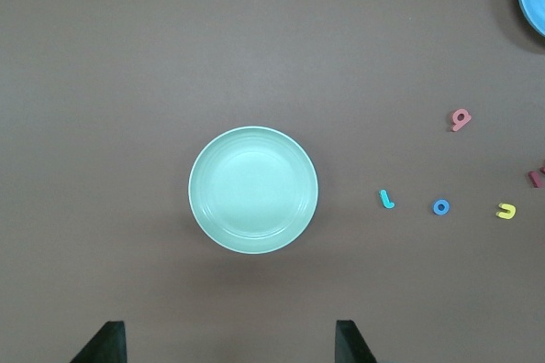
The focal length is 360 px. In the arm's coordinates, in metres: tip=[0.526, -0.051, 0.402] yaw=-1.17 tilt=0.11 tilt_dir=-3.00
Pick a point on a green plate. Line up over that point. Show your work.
Green plate: pixel (252, 185)
Where the gripper would land: (254, 183)
Error right in the image: about -0.003 m
Error up in the image: about -0.003 m
Image right, in the arm's axes = (cos(yaw), sin(yaw)) = (cos(-1.17), sin(-1.17)) = (0.390, -0.921)
Image up, in the arm's axes = (-sin(yaw), cos(yaw)) = (0.921, 0.390)
Move = error right * image right + error up * image up = -0.003 * (0.390, -0.921) + (-0.003) * (0.921, 0.390) = (-0.004, 0.002) m
Target = tip + move = (0.526, -0.051) + (-0.004, 0.002) = (0.522, -0.049) m
Length of the move = sqrt((-0.004)^2 + 0.002^2) = 0.004 m
Lined up already (within 0.02 m)? 0.004 < 0.02, so yes
